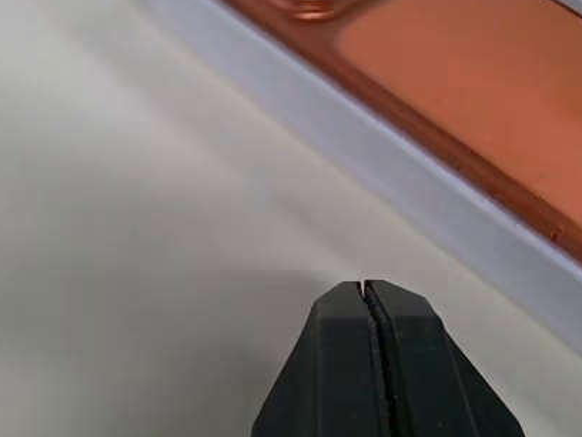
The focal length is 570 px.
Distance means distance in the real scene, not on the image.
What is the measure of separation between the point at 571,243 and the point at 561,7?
0.087 meters

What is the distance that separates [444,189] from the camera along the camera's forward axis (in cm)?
13.0

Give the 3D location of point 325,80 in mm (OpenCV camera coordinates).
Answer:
(9, -34, 141)

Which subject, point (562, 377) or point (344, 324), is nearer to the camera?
point (344, 324)

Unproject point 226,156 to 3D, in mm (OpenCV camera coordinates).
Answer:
(-17, -16, 152)

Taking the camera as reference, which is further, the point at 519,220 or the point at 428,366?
the point at 519,220

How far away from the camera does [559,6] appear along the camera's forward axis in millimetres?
168

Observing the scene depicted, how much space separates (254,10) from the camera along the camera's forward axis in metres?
0.150

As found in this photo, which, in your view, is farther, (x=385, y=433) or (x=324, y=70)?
(x=324, y=70)

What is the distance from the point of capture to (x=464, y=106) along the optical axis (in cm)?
13.5

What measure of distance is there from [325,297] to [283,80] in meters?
0.084

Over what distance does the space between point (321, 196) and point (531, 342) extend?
0.062m

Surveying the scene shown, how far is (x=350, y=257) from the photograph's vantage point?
13.5 cm

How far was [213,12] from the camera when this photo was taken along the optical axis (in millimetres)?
157

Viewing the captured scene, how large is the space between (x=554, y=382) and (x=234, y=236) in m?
0.082

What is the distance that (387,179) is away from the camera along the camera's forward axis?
142 millimetres

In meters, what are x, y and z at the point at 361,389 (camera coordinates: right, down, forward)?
(0.008, 0.020, 0.063)

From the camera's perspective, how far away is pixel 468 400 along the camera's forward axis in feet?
0.207

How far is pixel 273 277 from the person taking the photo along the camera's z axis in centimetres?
12.9

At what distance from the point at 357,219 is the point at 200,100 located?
2.29 inches

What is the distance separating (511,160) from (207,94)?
8.6cm
